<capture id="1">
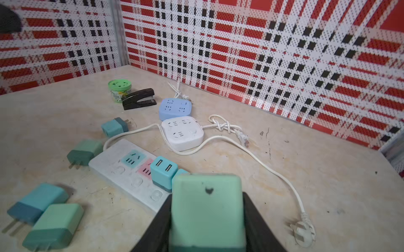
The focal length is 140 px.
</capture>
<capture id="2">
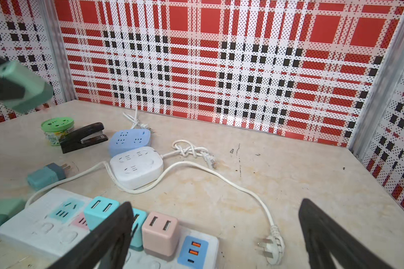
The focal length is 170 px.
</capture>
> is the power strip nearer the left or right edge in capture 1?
left
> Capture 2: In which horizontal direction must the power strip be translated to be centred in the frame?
right
